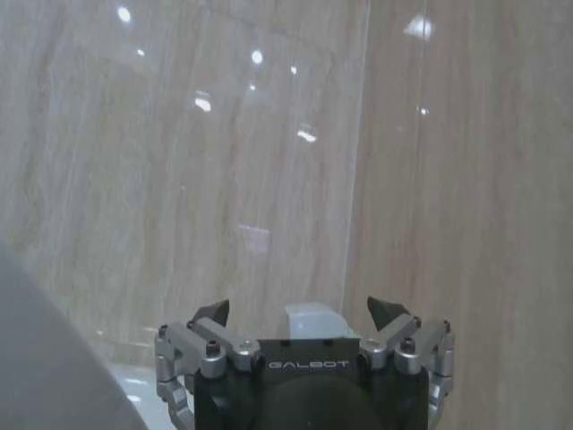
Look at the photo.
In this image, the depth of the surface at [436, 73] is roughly 18.0 in.
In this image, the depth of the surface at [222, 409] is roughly 4.3 in.
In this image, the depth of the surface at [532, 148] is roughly 11.2 in.
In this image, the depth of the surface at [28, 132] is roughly 23.9 in.
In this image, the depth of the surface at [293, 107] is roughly 28.5 in.
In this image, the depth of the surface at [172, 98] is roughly 26.5 in.
